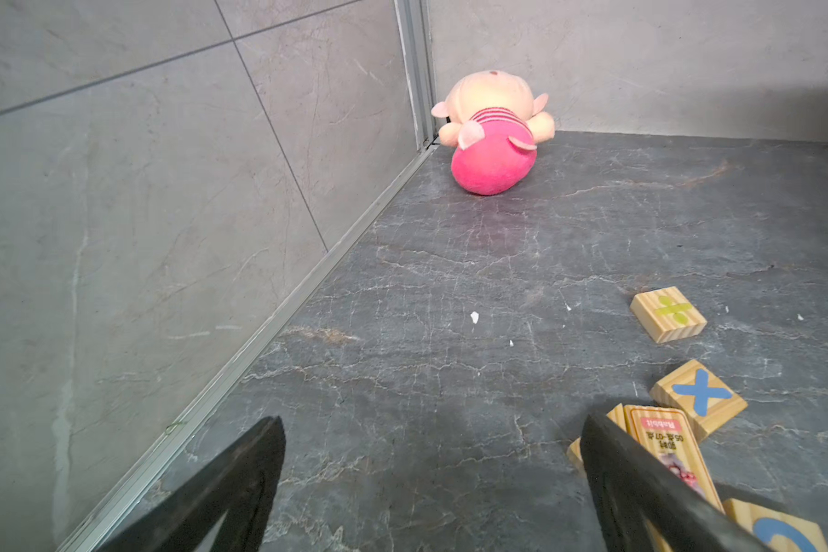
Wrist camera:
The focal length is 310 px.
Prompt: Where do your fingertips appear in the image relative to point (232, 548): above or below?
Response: above

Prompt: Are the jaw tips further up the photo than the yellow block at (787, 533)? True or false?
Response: true

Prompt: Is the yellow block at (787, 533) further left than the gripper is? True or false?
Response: false

